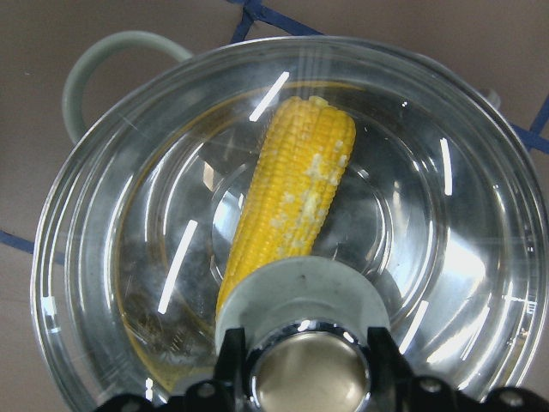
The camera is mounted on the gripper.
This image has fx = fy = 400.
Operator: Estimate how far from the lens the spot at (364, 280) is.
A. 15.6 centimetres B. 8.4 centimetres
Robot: A
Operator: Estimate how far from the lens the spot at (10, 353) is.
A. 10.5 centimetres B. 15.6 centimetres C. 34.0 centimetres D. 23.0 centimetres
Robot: C
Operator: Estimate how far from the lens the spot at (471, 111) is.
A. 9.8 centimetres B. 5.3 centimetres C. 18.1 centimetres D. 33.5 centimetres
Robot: C
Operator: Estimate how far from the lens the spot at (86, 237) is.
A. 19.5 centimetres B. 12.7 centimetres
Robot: A
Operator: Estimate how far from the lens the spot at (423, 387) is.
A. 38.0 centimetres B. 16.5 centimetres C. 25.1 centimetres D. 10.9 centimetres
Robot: D
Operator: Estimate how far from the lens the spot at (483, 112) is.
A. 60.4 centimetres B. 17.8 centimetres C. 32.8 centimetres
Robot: B
